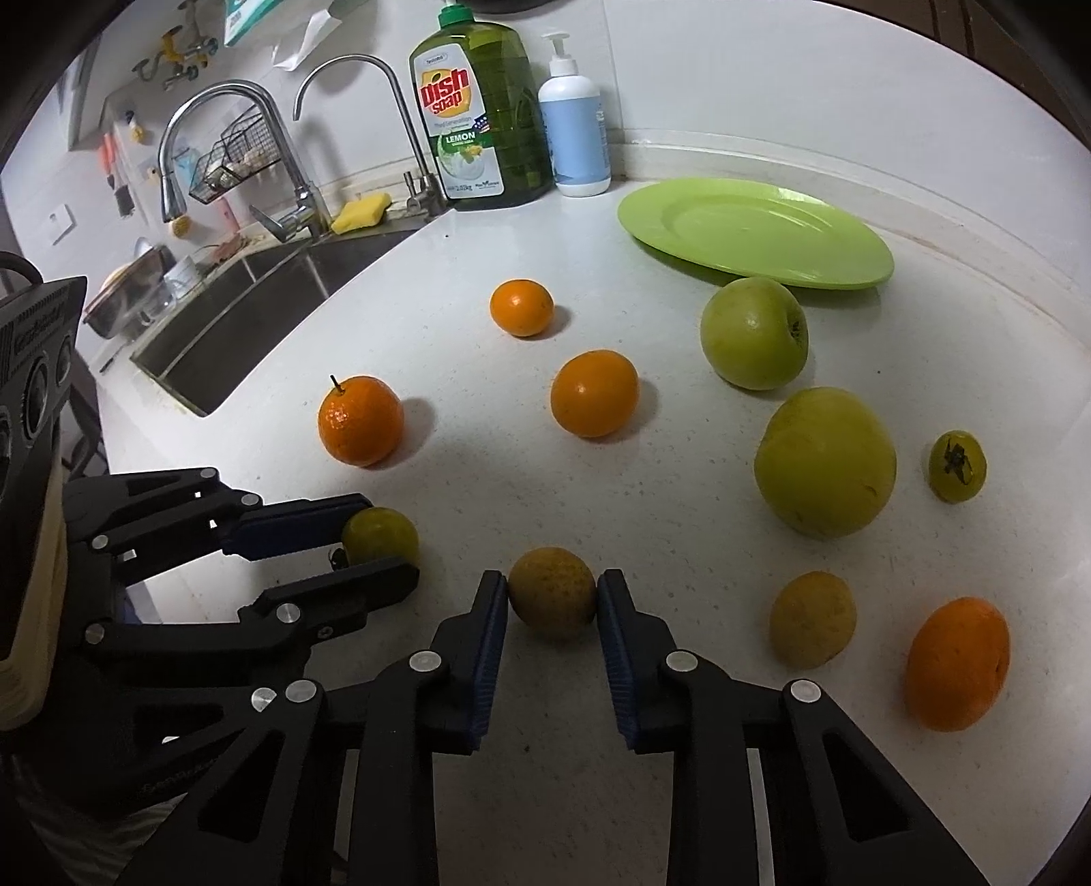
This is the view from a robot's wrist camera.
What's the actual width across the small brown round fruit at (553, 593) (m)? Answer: Around 0.028 metres, I'd say.
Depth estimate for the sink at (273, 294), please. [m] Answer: Its depth is about 0.443 metres.
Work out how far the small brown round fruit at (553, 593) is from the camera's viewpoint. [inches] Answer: Looks like 4.4 inches.
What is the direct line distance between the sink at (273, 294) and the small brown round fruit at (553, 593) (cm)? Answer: Just about 57.2 centimetres.
